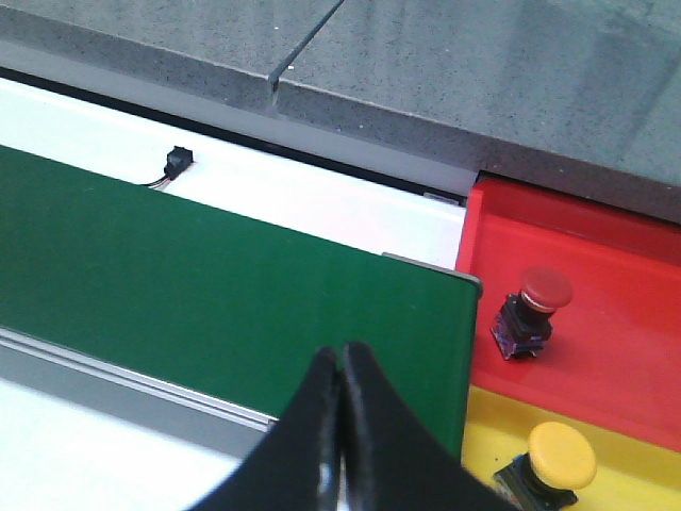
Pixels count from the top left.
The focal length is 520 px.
Depth reading at the red tray at 607,372? Roughly is fine.
Maybe 17 inches.
Relative move from jaws to the yellow cap? Roughly is fine.
Travel 5 inches to the right, 6 inches down and 5 inches forward.
If the gripper were to line up with the yellow tray at 640,473, would it shift left or right?
Confirmed: right.
Up or down from the gripper's aim in the wrist cam: how far to the yellow tray at 640,473? Roughly is fine.
A correction of 8 inches down.
